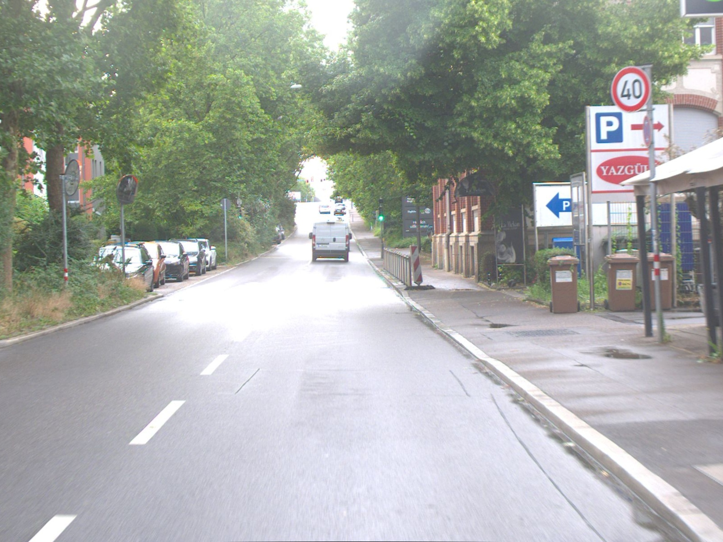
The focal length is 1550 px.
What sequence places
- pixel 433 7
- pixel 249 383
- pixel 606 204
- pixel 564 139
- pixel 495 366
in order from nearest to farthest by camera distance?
pixel 249 383, pixel 495 366, pixel 606 204, pixel 564 139, pixel 433 7

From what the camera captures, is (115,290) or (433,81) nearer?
(115,290)

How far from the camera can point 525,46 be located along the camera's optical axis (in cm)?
4097

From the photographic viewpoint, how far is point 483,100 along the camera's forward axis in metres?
38.4

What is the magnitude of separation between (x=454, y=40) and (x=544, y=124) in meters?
3.11

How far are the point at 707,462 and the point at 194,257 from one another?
154 feet

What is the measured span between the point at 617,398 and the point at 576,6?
2750 centimetres

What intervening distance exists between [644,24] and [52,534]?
108 ft

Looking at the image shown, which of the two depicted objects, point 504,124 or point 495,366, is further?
point 504,124

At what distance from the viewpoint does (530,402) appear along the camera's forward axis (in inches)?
571

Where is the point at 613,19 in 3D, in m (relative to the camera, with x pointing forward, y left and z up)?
(39.11, -6.36, 6.31)

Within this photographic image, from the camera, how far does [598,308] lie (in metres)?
29.6

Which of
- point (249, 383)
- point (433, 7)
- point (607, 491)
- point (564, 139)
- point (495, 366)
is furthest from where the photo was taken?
point (433, 7)

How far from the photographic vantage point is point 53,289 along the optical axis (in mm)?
30732

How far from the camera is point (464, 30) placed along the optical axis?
38.0 meters

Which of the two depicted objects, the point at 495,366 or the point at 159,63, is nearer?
the point at 495,366

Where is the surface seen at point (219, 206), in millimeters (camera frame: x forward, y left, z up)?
(75479, 6937, 3117)

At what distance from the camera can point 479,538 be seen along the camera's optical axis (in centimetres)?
791

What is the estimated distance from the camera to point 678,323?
24.4 metres

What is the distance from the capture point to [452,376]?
17.4 m

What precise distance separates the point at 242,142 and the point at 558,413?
2546 inches

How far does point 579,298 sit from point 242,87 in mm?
47461

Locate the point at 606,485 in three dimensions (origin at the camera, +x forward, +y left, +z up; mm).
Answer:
(9677, -1527, -1330)
